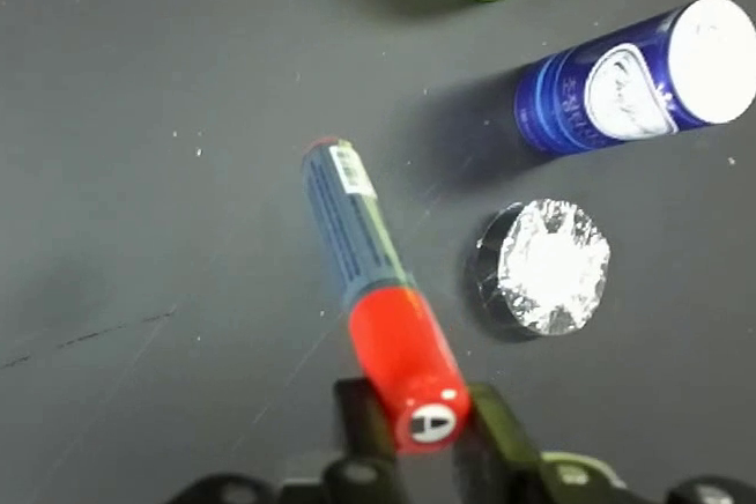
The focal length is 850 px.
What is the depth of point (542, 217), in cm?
43.7
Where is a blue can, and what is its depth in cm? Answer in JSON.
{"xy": [652, 81], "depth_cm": 36.4}
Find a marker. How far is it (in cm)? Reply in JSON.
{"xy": [400, 347], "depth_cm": 16.6}
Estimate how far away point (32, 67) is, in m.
0.355
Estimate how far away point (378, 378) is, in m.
0.164
